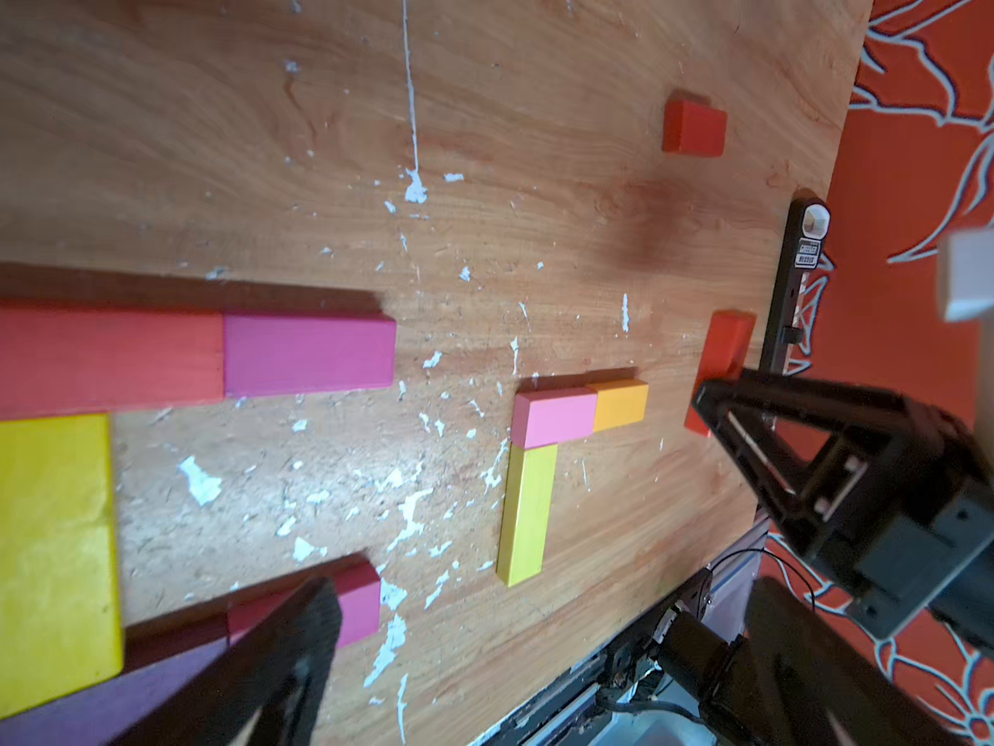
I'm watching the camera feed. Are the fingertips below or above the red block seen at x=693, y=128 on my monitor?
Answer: Below.
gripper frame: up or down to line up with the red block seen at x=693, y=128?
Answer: up
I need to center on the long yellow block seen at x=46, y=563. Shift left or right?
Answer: left
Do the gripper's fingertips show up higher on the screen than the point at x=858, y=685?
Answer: Yes.
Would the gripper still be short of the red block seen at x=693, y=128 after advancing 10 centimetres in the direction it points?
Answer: Yes.
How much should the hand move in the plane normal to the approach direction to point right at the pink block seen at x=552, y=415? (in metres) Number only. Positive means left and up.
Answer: [-0.008, -0.056]
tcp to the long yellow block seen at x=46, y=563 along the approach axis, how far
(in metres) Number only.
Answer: 0.024
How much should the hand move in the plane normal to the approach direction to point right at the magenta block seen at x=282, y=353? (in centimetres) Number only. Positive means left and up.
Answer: [9.5, 2.1]
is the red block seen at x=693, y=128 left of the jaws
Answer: No.
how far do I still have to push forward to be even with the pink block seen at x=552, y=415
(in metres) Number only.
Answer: 0.154
